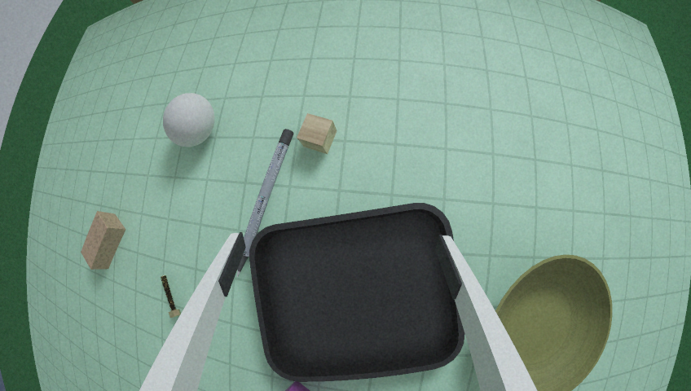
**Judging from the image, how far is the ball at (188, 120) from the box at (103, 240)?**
188 mm.

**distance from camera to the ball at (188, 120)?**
242 mm.

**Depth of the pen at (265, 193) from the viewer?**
260 mm.

